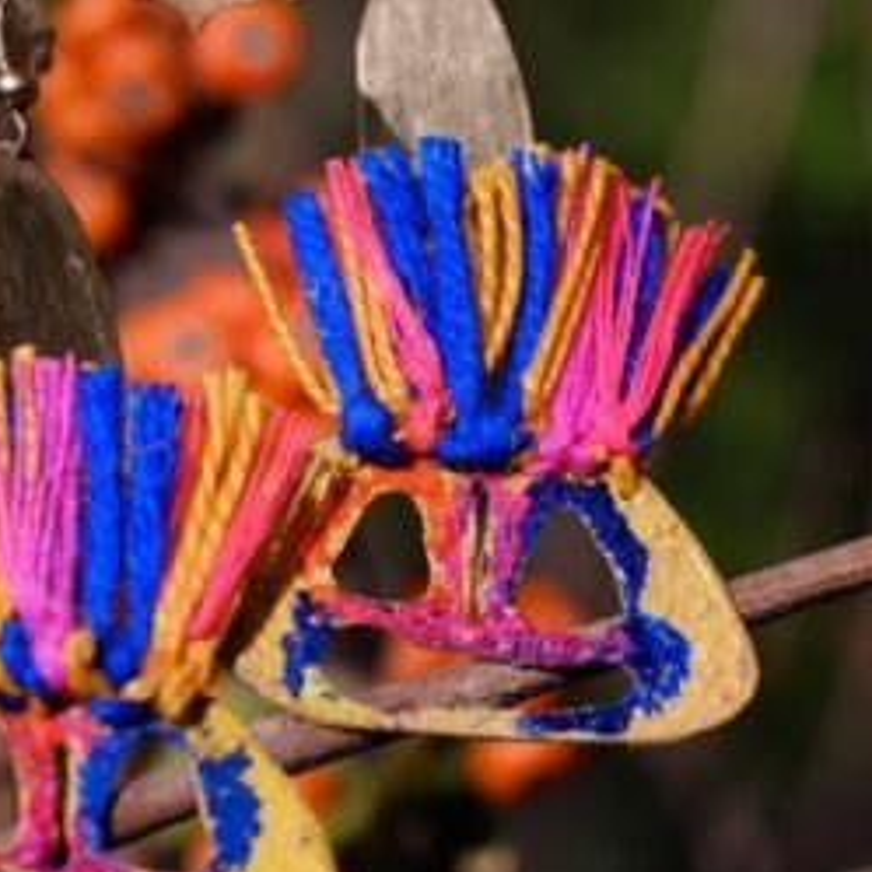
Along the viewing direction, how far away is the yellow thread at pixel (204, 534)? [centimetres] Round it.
~27 centimetres
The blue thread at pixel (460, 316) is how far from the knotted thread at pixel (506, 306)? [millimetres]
~4 millimetres
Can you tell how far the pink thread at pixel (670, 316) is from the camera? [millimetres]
~284 millimetres
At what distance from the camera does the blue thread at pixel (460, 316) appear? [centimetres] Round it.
~28 centimetres
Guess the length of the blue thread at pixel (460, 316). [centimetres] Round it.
~2 centimetres
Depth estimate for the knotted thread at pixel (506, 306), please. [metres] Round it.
~0.28 metres
